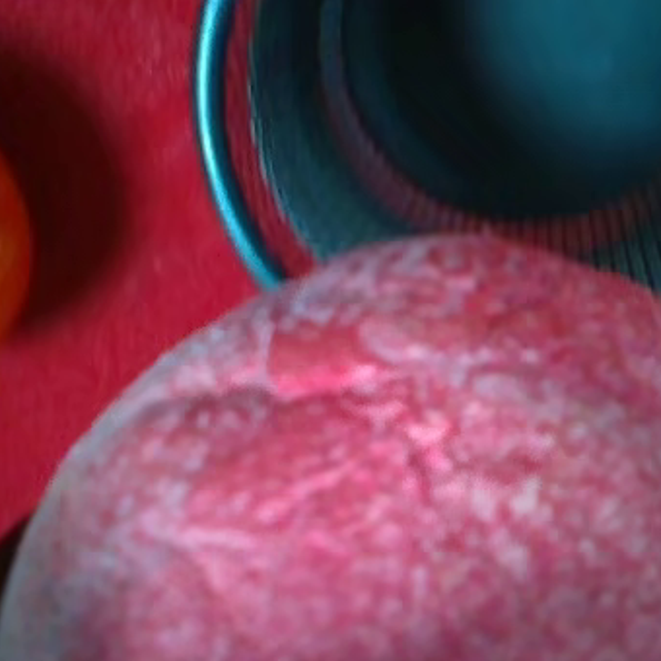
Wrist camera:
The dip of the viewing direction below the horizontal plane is 67 degrees.
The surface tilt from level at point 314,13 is 81 degrees.
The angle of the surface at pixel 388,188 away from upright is 14 degrees.
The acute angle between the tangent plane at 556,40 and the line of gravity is 87 degrees.
